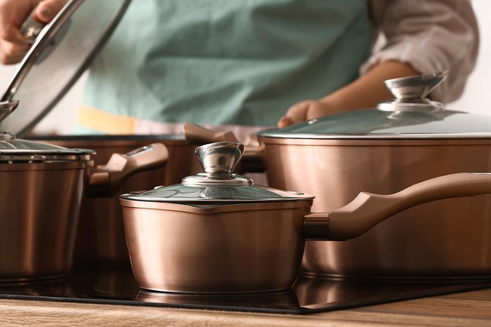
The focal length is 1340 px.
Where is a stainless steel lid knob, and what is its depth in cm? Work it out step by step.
Position in the image: (413, 93)
Edge pixels: (377, 105), (445, 78)
Apparent span = sqrt((445 - 377)^2 + (105 - 78)^2) = 73 px
True span ≈ 7.3 cm
Distance from the camera = focal length * true span / apparent span = 1340 * 7.3 / 73 = 134.0 cm
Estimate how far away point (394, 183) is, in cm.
124.5
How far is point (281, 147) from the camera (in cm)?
129.6
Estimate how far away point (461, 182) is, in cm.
117.7
